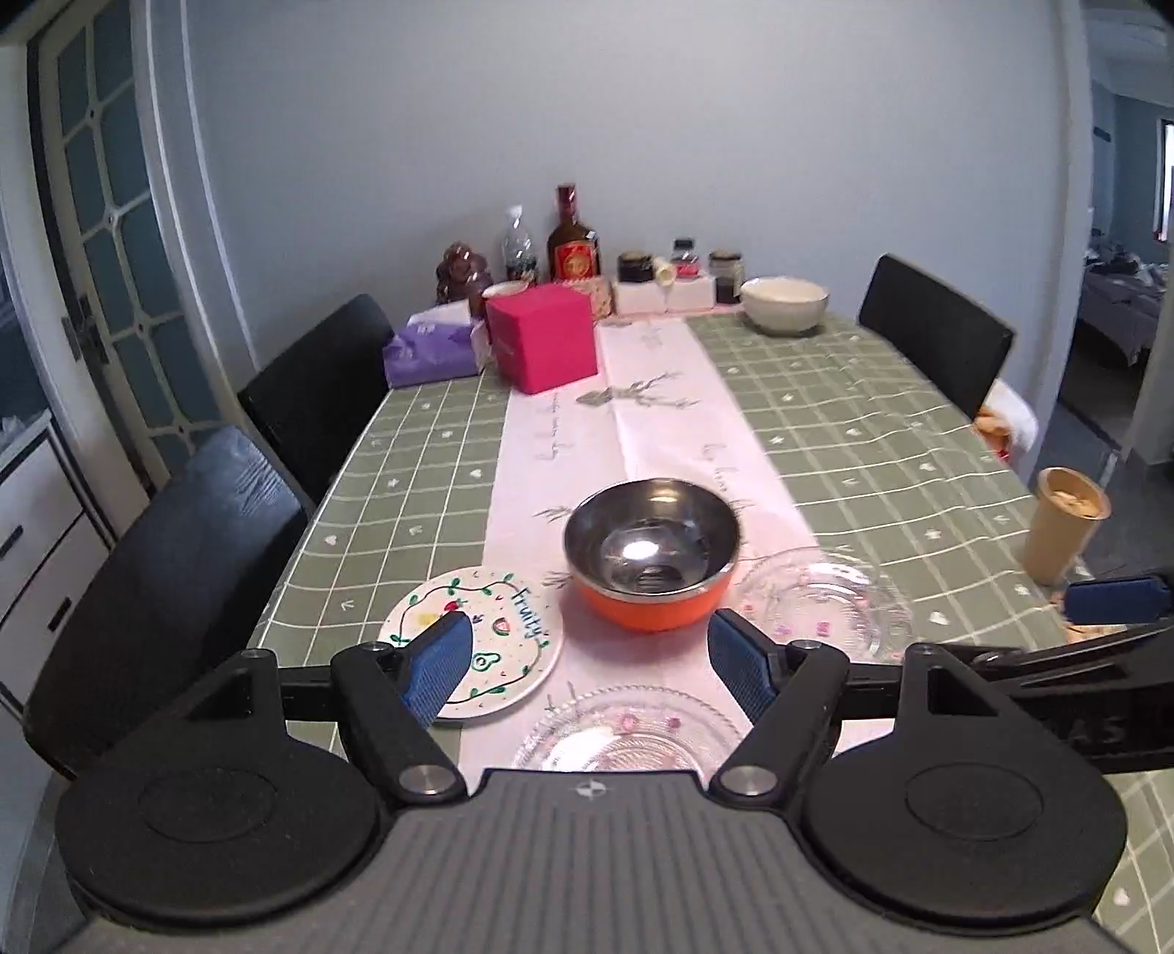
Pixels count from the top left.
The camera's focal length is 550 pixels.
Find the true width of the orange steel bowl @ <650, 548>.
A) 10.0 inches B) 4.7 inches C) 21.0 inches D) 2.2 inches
B)
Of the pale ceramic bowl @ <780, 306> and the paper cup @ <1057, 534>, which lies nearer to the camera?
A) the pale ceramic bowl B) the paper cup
B)
